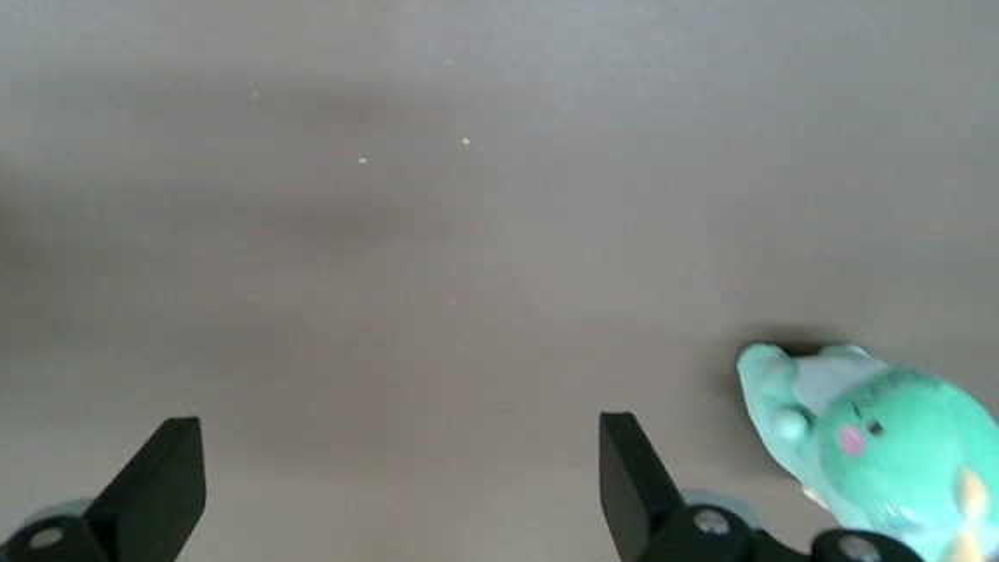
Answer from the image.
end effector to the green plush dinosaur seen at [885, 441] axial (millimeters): 218
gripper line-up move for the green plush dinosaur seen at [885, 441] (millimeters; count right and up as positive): [274, -121]
